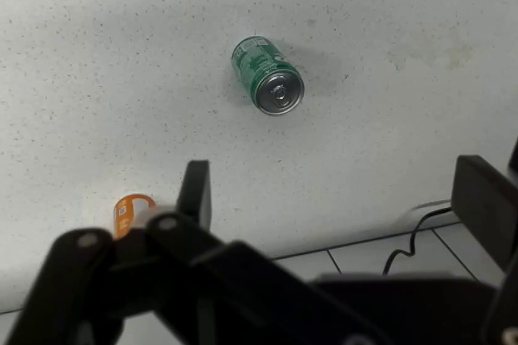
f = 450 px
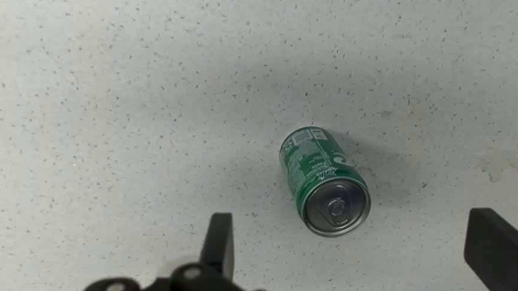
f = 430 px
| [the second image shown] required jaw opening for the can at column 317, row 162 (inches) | 2.0 |
